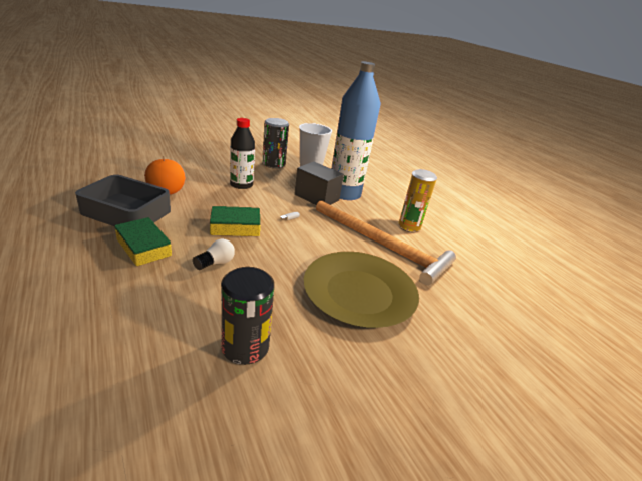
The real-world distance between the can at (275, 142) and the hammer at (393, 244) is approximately 17.5 in.
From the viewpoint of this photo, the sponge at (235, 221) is 30.4 in away.
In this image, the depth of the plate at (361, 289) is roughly 27.4 in.
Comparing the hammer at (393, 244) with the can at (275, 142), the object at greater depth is the can.
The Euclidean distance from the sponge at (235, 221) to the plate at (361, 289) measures 10.9 in.
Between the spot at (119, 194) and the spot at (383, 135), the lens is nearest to the spot at (119, 194).
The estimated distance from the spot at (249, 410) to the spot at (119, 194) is 23.5 in.
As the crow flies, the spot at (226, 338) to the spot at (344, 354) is 6.8 in.
